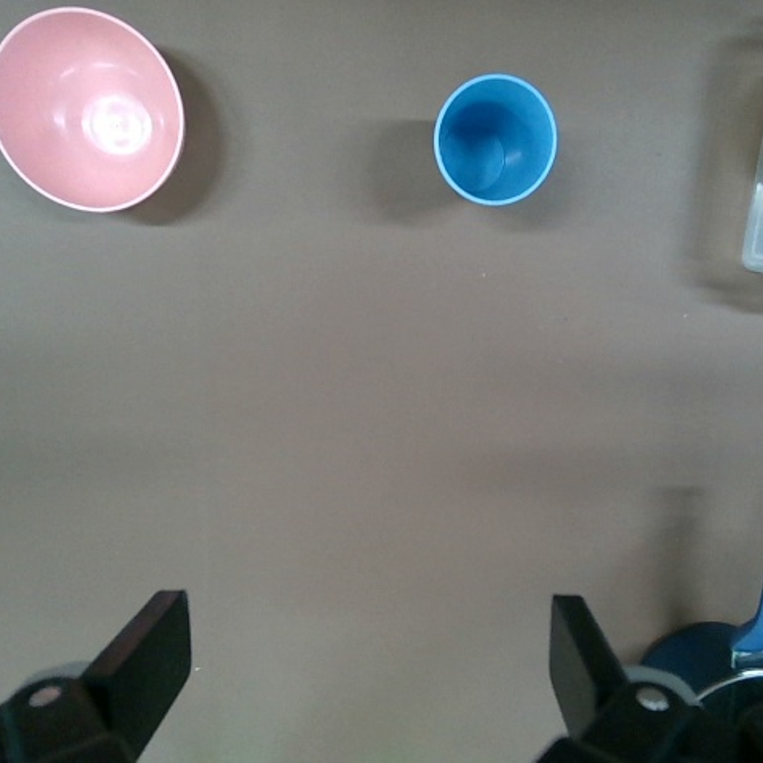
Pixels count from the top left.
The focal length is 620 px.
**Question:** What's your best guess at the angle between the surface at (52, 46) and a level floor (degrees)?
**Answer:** 59

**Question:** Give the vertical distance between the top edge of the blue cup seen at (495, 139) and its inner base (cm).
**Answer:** 10.1

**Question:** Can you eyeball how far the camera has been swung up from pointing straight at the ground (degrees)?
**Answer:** 13

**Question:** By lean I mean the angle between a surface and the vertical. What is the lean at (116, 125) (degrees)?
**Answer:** 86

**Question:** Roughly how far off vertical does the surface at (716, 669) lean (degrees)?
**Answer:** 5

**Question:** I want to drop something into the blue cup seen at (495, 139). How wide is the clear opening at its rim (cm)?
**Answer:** 7.7

